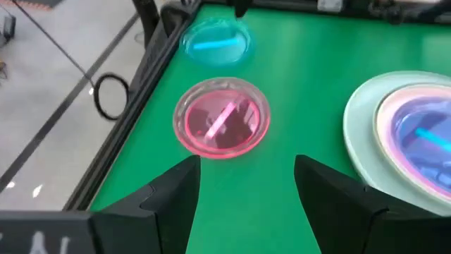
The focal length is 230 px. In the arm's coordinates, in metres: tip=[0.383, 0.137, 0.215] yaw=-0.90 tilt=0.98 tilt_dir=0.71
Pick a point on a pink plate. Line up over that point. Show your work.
Pink plate: pixel (222, 125)
Where the gripper would land: (246, 246)
Error right in the image ≈ -0.032 m
Error up in the image ≈ 0.177 m
Image right, in the arm's axes = (cos(yaw), sin(yaw)) = (cos(-0.90), sin(-0.90)) = (0.622, -0.783)
Image up, in the arm's axes = (-sin(yaw), cos(yaw)) = (0.783, 0.622)
Move = error right × image right + error up × image up = -0.032 × (0.622, -0.783) + 0.177 × (0.783, 0.622) = (0.119, 0.135) m
Target = tip + move = (0.383, 0.137) + (0.119, 0.135) = (0.502, 0.272) m
Distance to move = √(0.119² + 0.135²) = 0.180 m
Lined up to begin with (within 0.02 m)? 0.180 ≥ 0.02, so no
